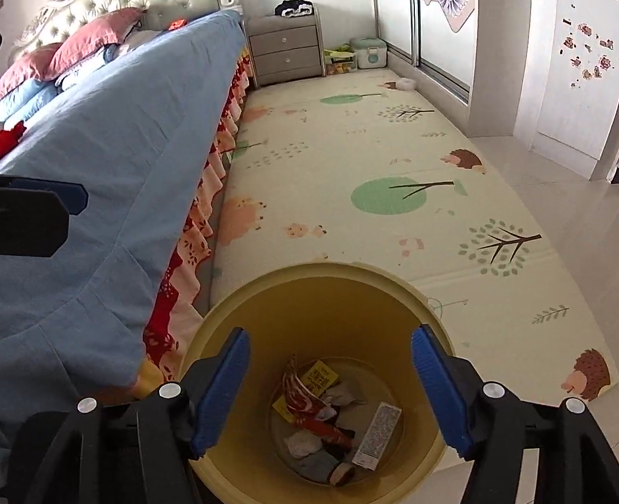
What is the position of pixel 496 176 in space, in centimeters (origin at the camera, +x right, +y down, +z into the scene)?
(58.8, -24.2, 80.9)

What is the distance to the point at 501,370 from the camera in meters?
0.458

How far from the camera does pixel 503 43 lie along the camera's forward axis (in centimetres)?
69.9

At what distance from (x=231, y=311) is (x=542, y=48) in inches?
46.70

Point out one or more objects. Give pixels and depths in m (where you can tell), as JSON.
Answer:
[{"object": "blue cover", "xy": [83, 179]}, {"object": "grey nightstand", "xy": [284, 51], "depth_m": 1.456}, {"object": "small white carton", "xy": [376, 436], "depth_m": 0.396}, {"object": "yellow packet", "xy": [319, 378], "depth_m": 0.485}, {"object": "white cabinet", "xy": [577, 65]}, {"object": "patterned play mat", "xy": [355, 199], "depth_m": 0.818}]

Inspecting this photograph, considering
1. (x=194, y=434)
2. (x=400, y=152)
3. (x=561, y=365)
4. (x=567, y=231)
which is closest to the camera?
(x=194, y=434)

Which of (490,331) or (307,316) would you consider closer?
(307,316)

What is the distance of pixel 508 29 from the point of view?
65.4 cm

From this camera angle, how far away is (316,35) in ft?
4.564

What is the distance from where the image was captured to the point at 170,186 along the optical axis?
0.502 m

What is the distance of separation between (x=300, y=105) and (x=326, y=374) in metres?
1.223

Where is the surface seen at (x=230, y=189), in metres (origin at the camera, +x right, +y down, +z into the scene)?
(-0.254, -0.198, 0.933)

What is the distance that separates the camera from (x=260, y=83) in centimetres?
158.6

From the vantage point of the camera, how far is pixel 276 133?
1141 mm

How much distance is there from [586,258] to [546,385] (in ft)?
1.343

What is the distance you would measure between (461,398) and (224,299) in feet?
0.993

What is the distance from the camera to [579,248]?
587 millimetres

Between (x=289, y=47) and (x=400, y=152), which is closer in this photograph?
(x=400, y=152)
